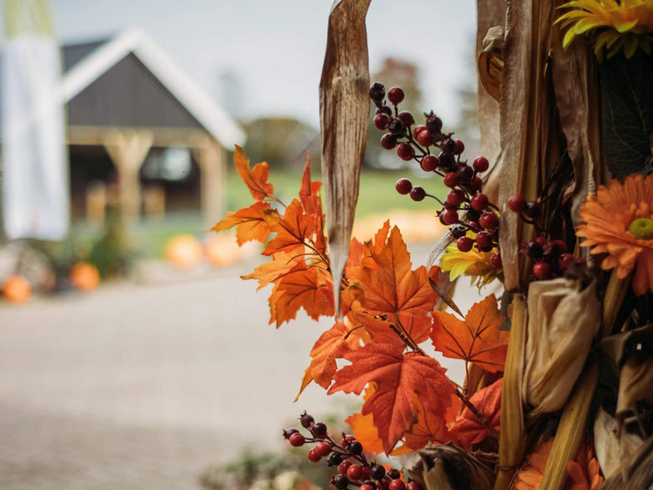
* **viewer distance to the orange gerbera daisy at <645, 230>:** 32in
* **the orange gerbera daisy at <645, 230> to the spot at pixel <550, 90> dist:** 6in
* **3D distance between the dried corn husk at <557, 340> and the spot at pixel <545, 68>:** 9in
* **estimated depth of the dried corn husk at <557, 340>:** 33in
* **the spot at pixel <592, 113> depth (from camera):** 34in
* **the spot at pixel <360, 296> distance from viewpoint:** 36in
